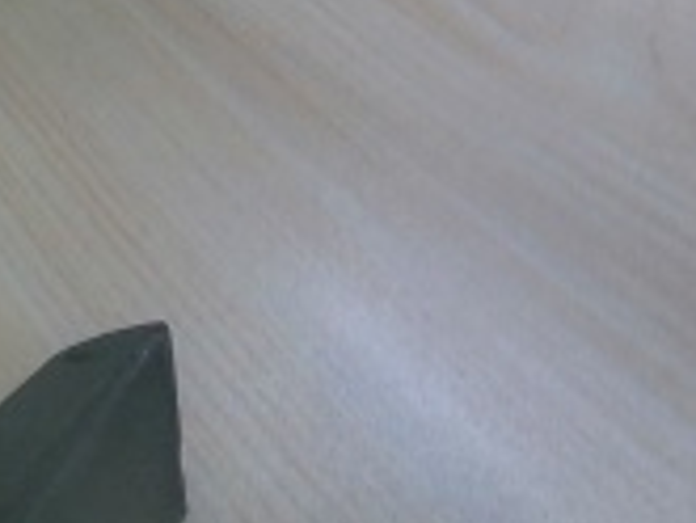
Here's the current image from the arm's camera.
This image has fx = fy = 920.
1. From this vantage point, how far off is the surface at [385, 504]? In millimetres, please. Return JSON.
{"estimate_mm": 117}
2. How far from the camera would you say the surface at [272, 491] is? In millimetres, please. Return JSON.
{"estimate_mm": 120}
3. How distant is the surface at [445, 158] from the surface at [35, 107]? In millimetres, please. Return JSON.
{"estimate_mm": 73}
